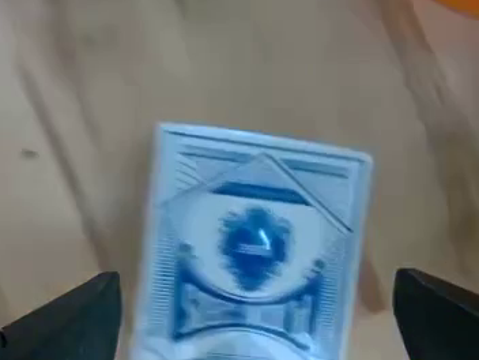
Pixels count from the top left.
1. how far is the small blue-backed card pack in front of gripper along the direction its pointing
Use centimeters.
1.8 centimeters
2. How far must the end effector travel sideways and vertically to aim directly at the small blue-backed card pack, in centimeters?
Left 0.4 centimeters, down 1.1 centimeters
